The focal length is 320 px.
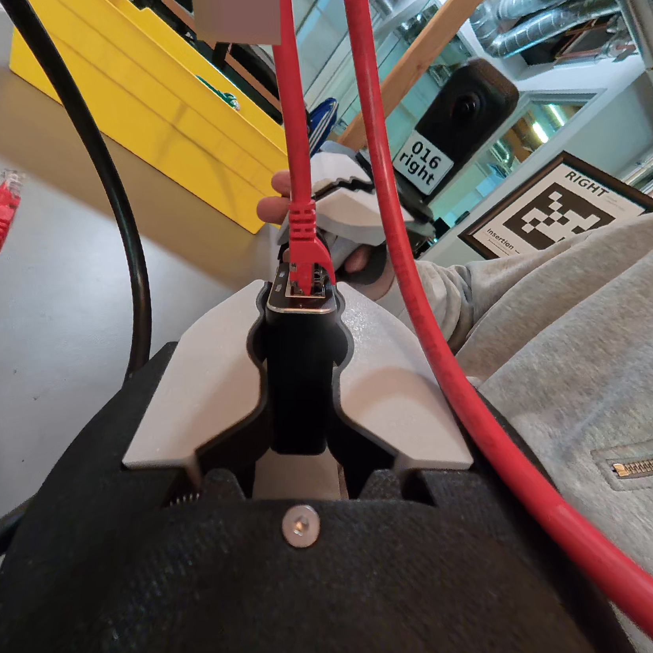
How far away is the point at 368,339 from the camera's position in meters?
0.096

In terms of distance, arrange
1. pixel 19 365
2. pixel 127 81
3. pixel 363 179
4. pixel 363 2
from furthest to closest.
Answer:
pixel 127 81, pixel 363 179, pixel 19 365, pixel 363 2

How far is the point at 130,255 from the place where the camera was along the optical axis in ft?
0.365

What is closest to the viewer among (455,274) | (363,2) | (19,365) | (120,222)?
(363,2)

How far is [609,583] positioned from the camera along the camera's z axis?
0.048 m

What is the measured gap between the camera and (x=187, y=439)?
6.7 centimetres

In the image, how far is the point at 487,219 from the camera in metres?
0.816

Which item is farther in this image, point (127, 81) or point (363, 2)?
point (127, 81)

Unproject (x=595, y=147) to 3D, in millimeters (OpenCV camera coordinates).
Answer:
(2092, -1413, 2549)

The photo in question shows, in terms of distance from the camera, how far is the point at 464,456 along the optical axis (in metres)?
0.067

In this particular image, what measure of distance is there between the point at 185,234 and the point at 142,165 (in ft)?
0.348

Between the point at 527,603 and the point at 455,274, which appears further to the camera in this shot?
the point at 455,274

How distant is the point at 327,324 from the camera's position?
95 mm

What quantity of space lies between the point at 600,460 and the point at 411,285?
235mm

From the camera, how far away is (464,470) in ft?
0.215

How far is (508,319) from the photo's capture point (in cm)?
34.7

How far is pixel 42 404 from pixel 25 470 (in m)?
0.027

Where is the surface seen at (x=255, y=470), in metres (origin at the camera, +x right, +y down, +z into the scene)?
(-0.040, 0.079, 0.179)

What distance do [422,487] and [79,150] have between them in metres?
0.351

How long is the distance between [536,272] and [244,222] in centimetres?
33.0

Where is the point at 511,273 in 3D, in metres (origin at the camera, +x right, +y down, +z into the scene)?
(0.213, -0.064, 0.382)

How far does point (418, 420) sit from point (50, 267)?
0.671 ft

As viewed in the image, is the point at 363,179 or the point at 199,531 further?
the point at 363,179
